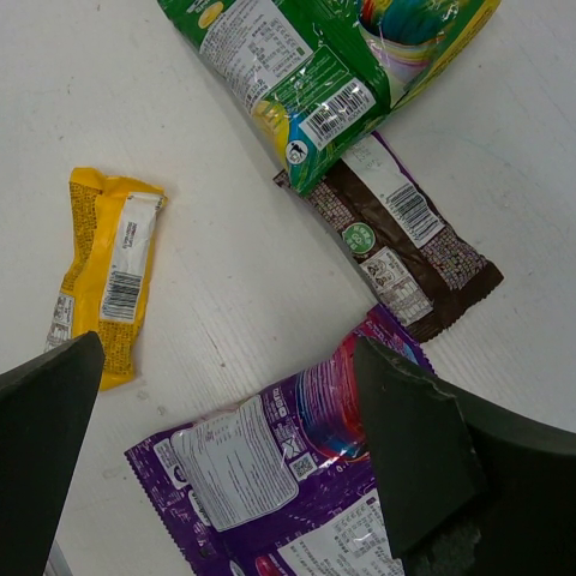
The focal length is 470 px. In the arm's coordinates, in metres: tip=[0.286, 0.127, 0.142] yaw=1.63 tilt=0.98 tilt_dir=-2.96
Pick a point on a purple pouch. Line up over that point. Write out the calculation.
Purple pouch: at (261, 489)
Going straight down, the gripper lands at: (277, 341)
Offset right in the picture: about -0.004 m
Offset up in the picture: about -0.074 m
Picture right, in the arm's axes = (cos(yaw), sin(yaw)) = (cos(1.63), sin(1.63)) = (-0.059, 0.998)
Picture up, in the arm's axes = (-sin(yaw), cos(yaw)) = (-0.998, -0.059)
Move = offset right * picture right + offset up * picture up = -0.004 * (-0.059, 0.998) + (-0.074) * (-0.998, -0.059) = (0.074, 0.000) m
Goal = tip + move = (0.286, 0.127) + (0.074, 0.000) = (0.360, 0.127) m
Distance to move = sqrt(0.074^2 + 0.000^2) = 0.074 m
Already lined up (within 0.02 m)? 0.074 >= 0.02, so no
